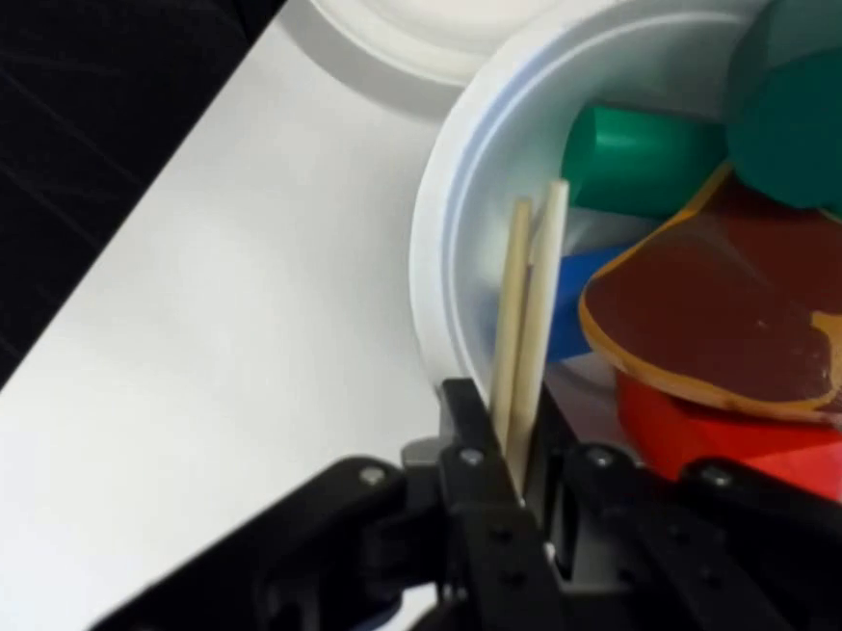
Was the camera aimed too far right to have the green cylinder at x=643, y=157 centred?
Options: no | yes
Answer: no
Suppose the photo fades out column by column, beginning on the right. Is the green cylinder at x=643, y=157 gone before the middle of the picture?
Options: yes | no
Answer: yes
